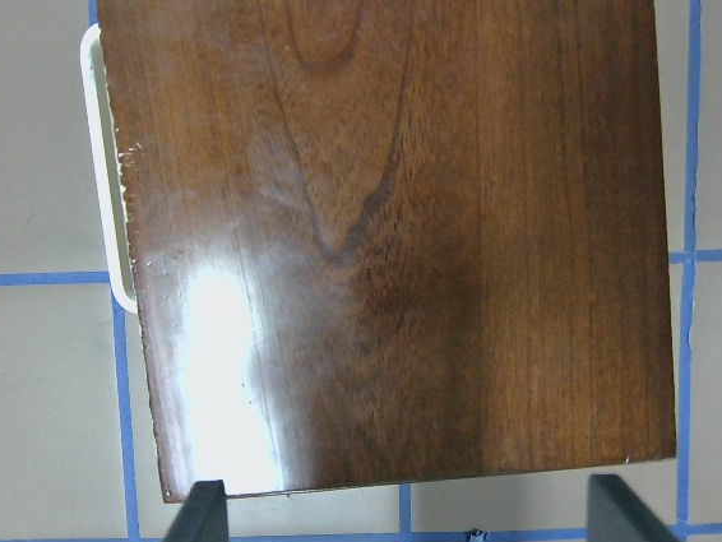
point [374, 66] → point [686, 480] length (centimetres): 48.6
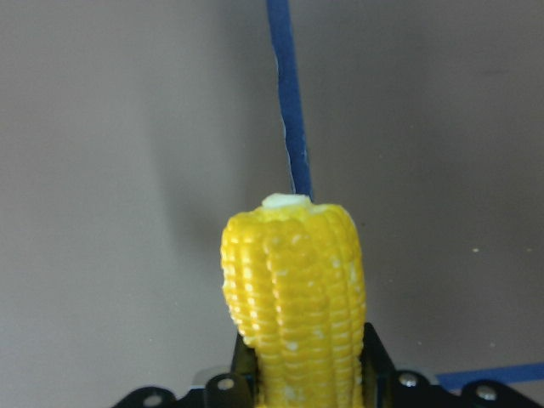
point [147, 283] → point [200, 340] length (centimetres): 4.0
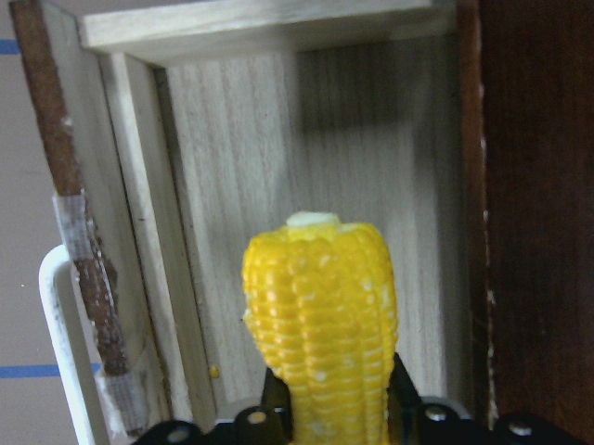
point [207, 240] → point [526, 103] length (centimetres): 15.6
